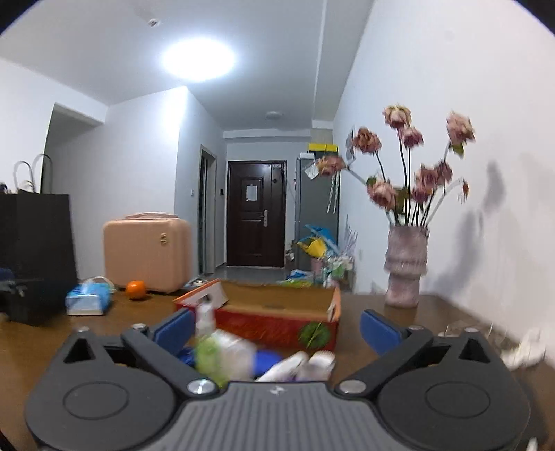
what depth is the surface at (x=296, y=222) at Approx. 333.5 centimeters
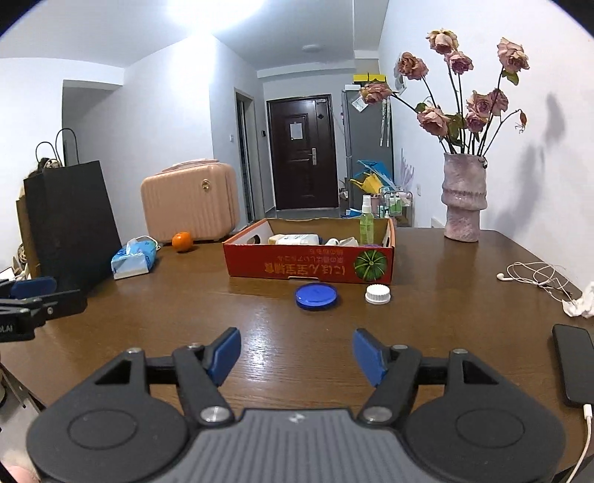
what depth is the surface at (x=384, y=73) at Approx. 270.7 centimeters
